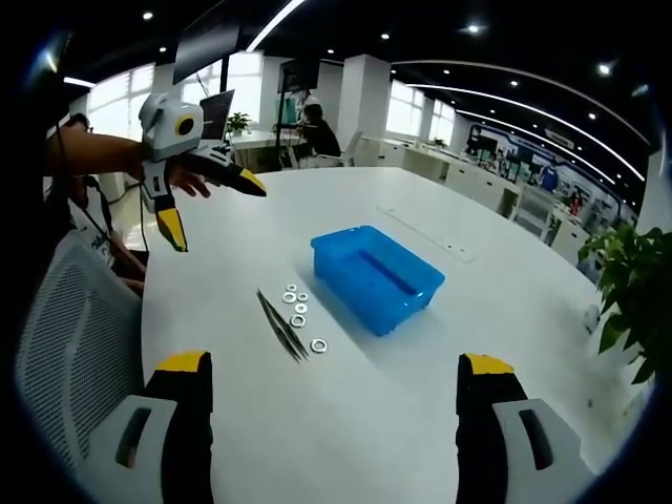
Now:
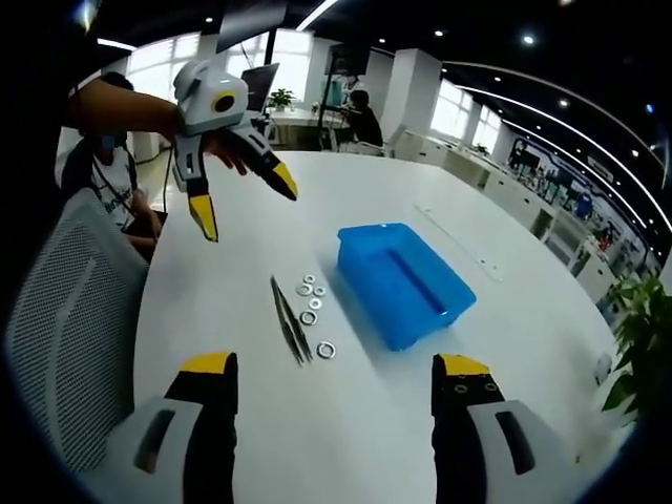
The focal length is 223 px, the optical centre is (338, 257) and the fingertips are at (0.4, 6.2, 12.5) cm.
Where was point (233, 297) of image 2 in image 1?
[225, 314]
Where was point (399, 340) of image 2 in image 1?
[382, 327]
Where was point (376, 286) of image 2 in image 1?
[353, 284]
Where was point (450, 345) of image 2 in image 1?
[430, 324]
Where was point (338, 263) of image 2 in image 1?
[315, 269]
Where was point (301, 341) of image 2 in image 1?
[295, 342]
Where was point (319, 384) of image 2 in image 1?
[317, 377]
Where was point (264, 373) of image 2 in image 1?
[266, 374]
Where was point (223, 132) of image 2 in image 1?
[185, 157]
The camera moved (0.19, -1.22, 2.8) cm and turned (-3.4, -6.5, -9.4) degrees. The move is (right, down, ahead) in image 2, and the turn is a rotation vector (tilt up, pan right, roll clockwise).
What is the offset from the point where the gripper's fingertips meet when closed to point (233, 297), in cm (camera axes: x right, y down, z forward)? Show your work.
In image 1: (225, 314)
Lens distortion: too large to triangulate
Estimated depth ≈ 23.9 cm
Right of the camera ≈ -12.3 cm
Down from the camera ≈ 4.7 cm
From the fingertips = (right, down, depth) - fingertips = (-12.3, 4.7, 23.9) - (0.4, 6.2, 12.5) = (-12.7, -1.5, 11.4) cm
Between the fingers? no
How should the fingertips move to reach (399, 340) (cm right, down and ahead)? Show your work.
In image 1: (382, 327)
Lens distortion: too large to triangulate
Estimated depth ≈ 20.9 cm
Right of the camera ≈ 6.2 cm
Down from the camera ≈ 8.5 cm
From the fingertips = (right, down, depth) - fingertips = (6.2, 8.5, 20.9) - (0.4, 6.2, 12.5) = (5.8, 2.3, 8.4) cm
Between the fingers? no
